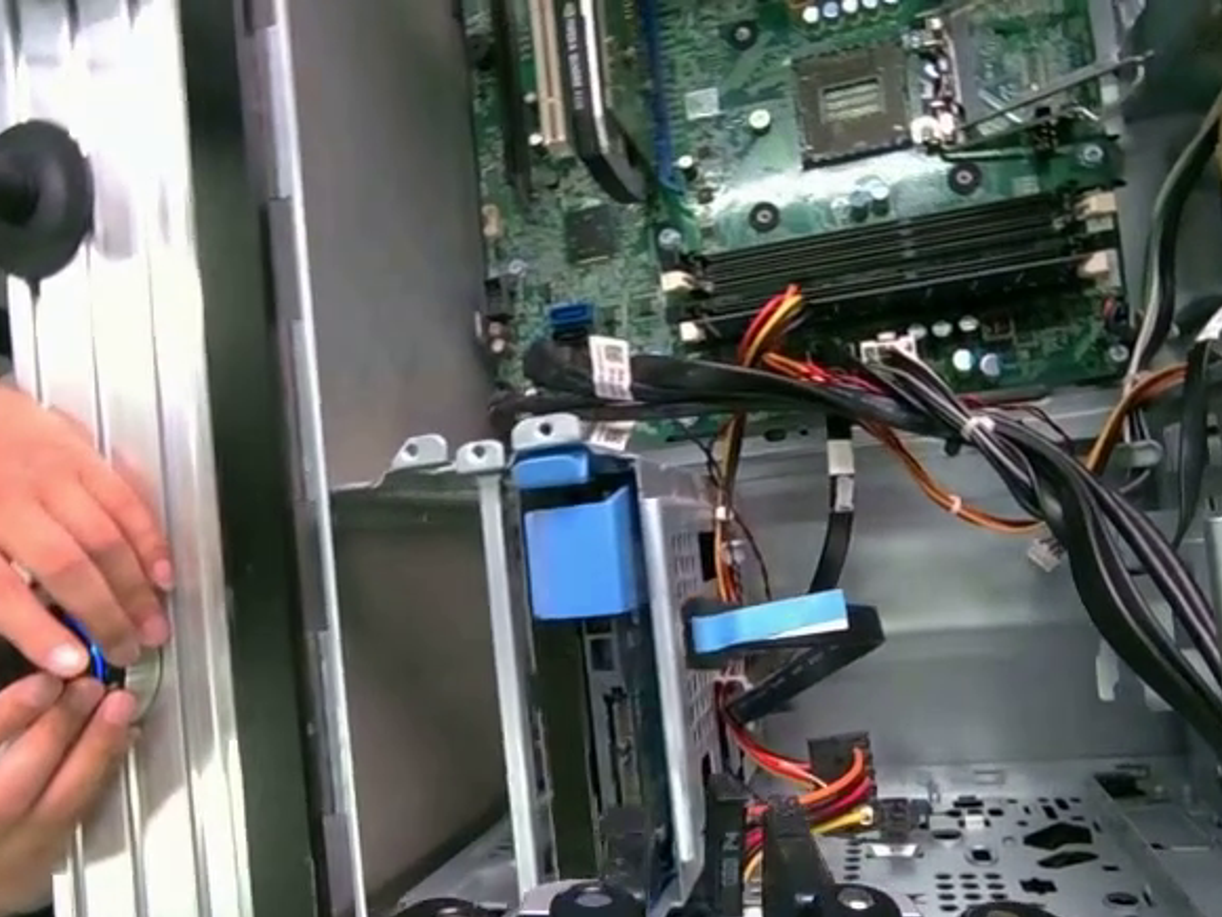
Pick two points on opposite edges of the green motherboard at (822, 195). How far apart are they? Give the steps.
Real span: about 24.1 cm
Endpoints: (482, 195), (1109, 195)
Apparent span = 1109 - 482 = 627 px
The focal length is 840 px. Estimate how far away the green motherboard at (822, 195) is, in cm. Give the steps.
Distance from the camera = focal length * real span / apparent span = 840 * 24.1 / 627 = 32.3 cm
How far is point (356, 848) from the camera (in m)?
0.20
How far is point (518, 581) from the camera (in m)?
0.21
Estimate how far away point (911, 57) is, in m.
0.31
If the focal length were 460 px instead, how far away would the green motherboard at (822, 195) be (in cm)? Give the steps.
Distance from the camera = focal length * real span / apparent span = 460 * 24.1 / 627 = 17.7 cm
